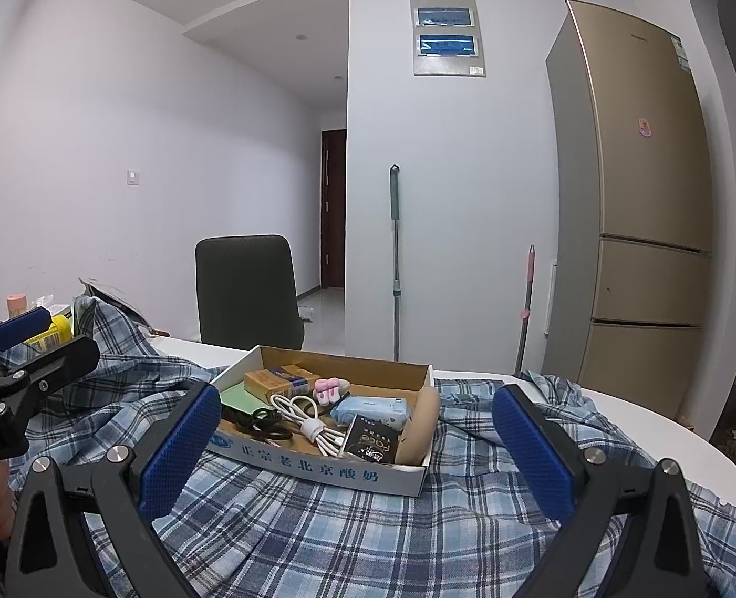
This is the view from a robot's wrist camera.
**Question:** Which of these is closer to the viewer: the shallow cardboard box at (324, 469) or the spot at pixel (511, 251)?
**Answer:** the shallow cardboard box at (324, 469)

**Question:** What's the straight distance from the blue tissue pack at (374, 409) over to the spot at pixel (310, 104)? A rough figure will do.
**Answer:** around 424 centimetres

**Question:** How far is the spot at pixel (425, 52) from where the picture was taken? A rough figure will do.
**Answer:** around 116 centimetres

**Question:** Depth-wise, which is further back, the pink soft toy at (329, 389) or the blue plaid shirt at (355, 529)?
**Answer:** the pink soft toy

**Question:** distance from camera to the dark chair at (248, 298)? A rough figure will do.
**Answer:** around 110 centimetres

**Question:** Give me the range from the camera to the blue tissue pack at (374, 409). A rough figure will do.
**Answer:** around 33 centimetres

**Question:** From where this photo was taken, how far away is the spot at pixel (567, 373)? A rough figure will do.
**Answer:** around 98 centimetres

